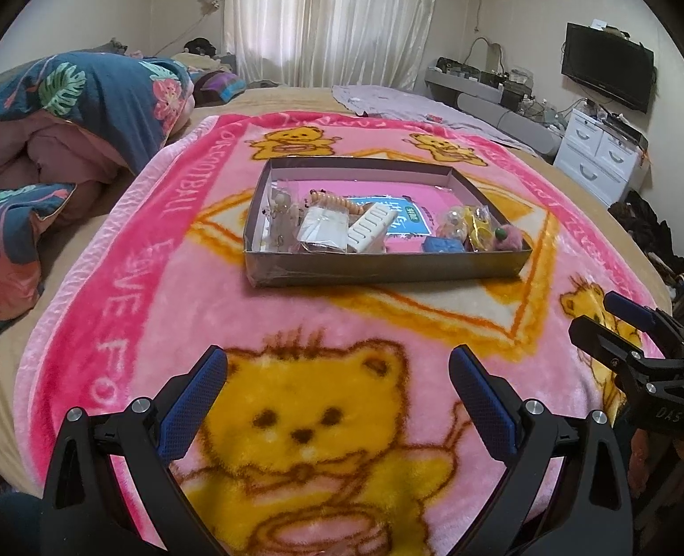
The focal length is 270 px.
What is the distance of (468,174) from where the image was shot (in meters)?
0.496

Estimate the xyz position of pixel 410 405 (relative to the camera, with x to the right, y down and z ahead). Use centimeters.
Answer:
(4.6, 8.5, 16.5)

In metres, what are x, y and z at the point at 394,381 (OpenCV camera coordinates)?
(0.037, 0.072, 0.178)

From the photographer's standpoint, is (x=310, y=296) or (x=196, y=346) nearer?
(x=196, y=346)

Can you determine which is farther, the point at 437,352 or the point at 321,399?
the point at 437,352

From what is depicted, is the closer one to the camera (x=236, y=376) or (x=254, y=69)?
(x=236, y=376)

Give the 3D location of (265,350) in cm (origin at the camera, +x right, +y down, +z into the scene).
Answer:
(-5.5, 5.3, 18.7)

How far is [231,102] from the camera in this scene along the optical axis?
98.7 cm

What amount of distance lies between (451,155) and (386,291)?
507mm

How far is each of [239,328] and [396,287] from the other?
5.57 inches

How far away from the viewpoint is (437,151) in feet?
1.903

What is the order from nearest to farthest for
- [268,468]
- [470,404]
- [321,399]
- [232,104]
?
[470,404] → [268,468] → [321,399] → [232,104]

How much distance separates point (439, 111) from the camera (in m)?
1.060

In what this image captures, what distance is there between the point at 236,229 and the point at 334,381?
213 mm

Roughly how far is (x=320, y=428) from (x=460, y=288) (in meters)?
0.186

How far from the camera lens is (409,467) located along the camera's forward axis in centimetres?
13.5

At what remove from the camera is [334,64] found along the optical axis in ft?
6.803

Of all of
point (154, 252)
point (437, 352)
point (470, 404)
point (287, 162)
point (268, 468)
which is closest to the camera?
point (470, 404)

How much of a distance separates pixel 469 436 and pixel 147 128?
609 mm

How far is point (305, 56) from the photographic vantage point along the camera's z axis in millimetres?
1960

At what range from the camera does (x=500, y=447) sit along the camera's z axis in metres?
0.061

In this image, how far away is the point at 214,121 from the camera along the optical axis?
56.7 centimetres

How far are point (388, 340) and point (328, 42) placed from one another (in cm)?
285.3
